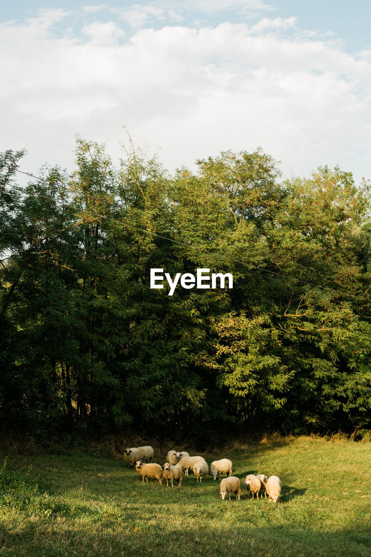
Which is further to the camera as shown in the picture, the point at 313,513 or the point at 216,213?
the point at 216,213

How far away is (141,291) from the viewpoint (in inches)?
827

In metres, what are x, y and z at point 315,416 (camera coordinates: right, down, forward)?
(7.78, 8.26, 27.67)

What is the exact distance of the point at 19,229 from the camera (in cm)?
1666

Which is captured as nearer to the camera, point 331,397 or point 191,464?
point 191,464

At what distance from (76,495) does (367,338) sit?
847 inches

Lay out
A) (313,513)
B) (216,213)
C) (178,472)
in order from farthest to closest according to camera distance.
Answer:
(216,213) → (178,472) → (313,513)

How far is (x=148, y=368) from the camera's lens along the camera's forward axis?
64.2 feet

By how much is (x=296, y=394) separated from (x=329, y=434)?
502 centimetres

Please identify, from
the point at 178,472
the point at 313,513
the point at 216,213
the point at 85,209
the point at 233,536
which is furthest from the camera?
the point at 216,213

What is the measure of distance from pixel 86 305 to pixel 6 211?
4.72 meters

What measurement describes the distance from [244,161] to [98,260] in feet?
45.5

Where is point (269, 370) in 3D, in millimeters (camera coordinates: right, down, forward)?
(4136, 4488, 22672)

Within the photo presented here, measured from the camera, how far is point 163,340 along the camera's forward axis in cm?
2114

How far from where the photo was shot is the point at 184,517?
8.68 m

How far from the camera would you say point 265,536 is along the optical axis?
7.98 m

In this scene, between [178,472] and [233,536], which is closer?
[233,536]

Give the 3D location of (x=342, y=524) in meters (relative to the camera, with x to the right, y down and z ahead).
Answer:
(3.28, 5.15, 9.69)

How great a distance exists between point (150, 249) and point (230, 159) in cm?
1197

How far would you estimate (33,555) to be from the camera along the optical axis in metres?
5.34

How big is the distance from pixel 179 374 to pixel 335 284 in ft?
41.4

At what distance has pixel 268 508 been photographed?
10.8 m

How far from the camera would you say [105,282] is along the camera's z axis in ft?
64.2
